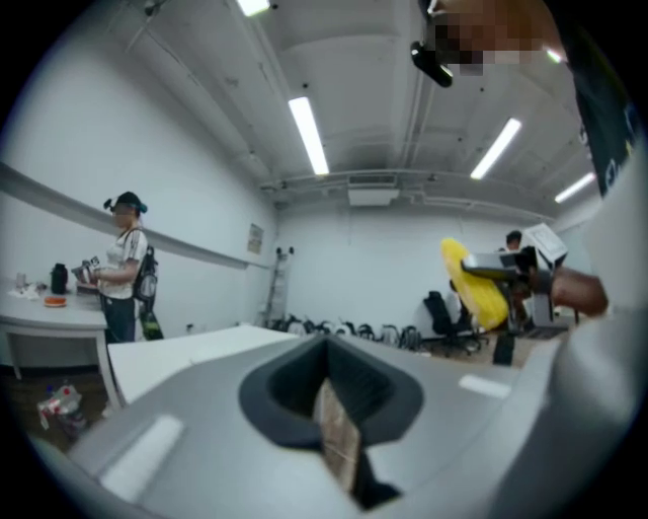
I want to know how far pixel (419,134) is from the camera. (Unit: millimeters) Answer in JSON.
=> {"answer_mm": 1845}
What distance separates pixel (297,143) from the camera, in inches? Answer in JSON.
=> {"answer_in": 85.7}
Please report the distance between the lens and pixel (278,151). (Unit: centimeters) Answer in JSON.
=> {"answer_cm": 230.9}
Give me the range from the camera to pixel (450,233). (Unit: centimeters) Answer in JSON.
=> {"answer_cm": 294.6}
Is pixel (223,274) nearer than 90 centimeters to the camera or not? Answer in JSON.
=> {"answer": false}
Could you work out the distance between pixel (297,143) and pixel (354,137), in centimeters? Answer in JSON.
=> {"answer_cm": 98.0}
